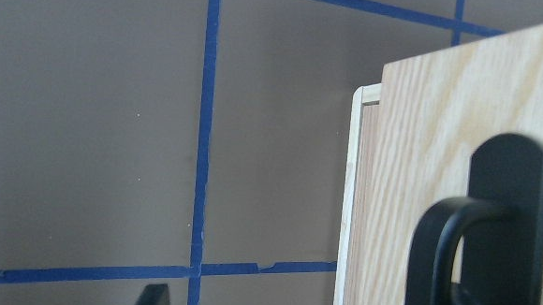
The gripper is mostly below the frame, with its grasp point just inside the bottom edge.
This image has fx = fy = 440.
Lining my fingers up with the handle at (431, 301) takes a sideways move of 0.04 m right.
